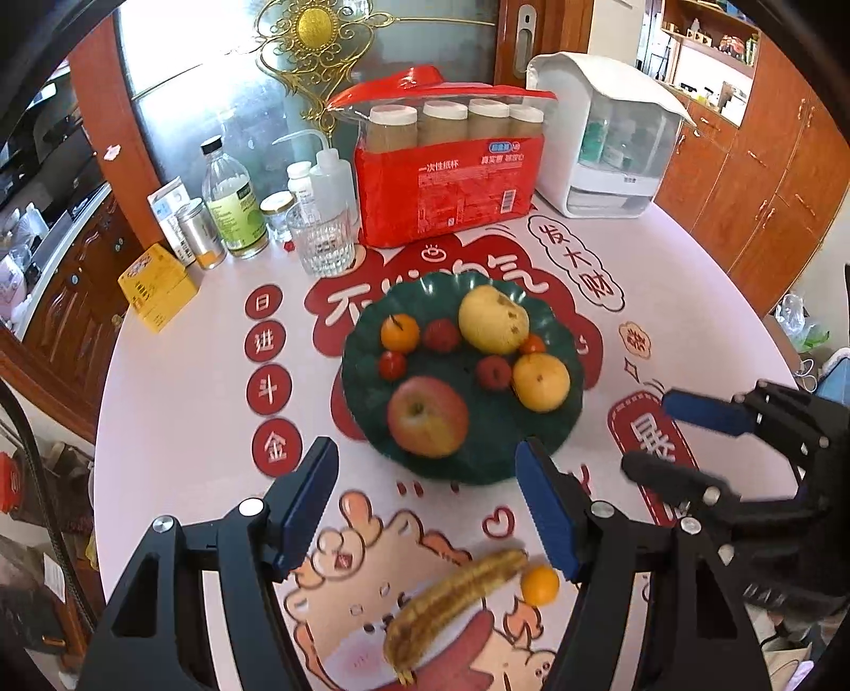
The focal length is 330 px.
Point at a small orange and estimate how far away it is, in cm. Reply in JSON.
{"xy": [540, 585], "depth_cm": 20.0}
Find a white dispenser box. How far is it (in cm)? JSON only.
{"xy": [611, 138], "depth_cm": 37.3}
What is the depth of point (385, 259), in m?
0.430
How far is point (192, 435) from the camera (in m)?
0.289
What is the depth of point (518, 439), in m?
0.286
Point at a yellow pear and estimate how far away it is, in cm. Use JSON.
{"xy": [493, 319], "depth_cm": 29.4}
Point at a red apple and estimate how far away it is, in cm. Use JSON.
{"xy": [428, 418], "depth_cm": 24.2}
